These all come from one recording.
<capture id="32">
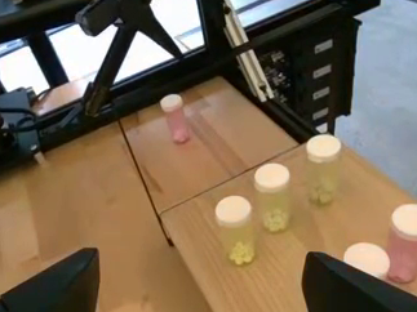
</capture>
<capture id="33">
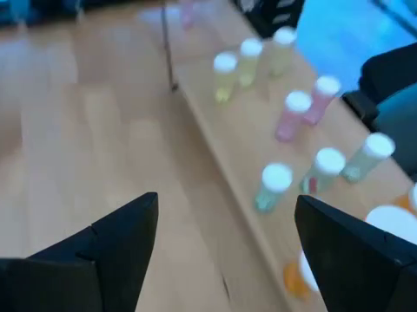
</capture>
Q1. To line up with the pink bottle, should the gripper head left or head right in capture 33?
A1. right

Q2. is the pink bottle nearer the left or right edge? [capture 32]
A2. right

